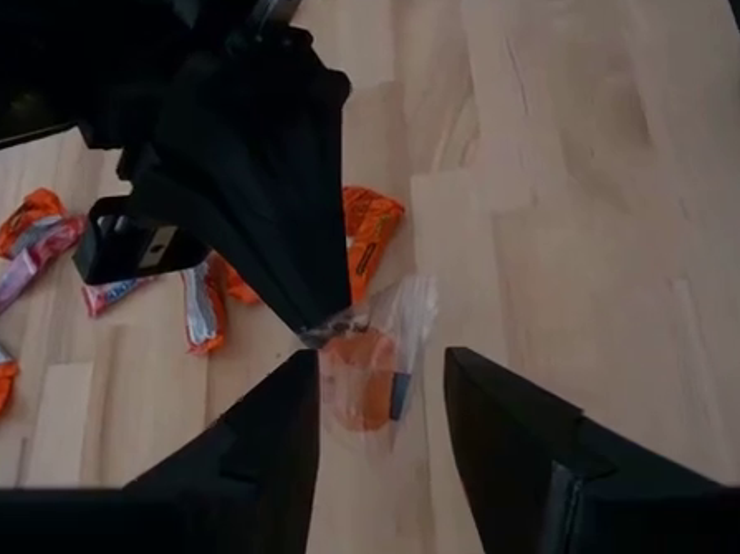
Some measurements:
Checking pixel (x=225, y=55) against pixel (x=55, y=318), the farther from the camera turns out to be pixel (x=55, y=318).
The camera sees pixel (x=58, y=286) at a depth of 15.4 inches.
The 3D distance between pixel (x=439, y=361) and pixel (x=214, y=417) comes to 5.6 inches.
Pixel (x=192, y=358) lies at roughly 13.5 inches from the camera.
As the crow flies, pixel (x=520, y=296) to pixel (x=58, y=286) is 13.1 inches.
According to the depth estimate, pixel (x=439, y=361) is 12.0 inches from the camera.
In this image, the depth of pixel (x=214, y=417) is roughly 12.8 inches.
